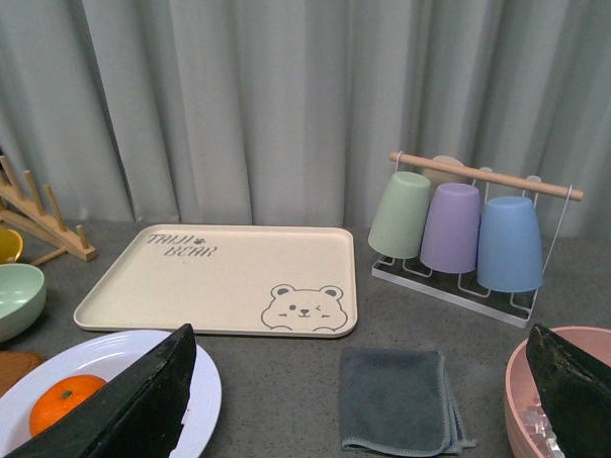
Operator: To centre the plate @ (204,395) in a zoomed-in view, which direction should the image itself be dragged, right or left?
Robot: right
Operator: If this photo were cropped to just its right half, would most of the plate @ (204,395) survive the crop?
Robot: no
